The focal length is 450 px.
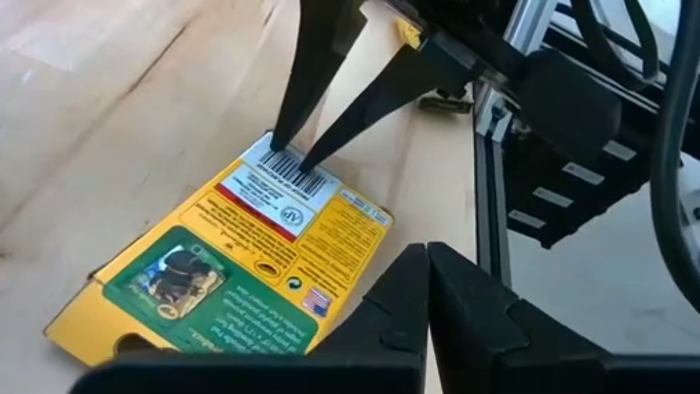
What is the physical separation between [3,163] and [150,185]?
0.048m

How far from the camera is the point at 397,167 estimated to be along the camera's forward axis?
24.2 cm

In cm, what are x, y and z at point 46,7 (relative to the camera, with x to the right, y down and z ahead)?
(-14.0, -8.7, 21.3)

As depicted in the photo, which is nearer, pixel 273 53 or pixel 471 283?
pixel 471 283

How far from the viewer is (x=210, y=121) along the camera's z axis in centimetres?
21.3

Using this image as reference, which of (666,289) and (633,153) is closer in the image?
(633,153)

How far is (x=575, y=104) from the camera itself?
5.99 inches

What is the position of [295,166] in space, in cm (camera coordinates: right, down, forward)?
(-2.5, -1.5, 21.0)

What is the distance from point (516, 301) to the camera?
7.3cm

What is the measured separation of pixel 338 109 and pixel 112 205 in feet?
0.399

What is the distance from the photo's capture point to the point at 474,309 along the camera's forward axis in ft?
0.231

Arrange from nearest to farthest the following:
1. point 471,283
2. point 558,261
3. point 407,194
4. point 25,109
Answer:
point 471,283
point 25,109
point 407,194
point 558,261

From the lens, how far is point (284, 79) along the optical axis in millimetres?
246

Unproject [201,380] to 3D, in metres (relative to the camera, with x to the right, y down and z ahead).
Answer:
(-0.011, 0.014, 0.036)

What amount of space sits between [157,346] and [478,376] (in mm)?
117

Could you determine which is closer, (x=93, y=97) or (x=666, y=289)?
(x=93, y=97)

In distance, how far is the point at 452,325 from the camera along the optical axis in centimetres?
7.9

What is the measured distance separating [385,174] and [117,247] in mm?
126

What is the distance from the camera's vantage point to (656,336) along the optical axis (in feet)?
4.609

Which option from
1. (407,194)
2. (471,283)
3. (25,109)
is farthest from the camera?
(407,194)

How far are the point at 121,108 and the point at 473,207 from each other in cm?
17.9

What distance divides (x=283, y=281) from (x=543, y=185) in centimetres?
35.2

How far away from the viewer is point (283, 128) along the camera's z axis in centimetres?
19.9
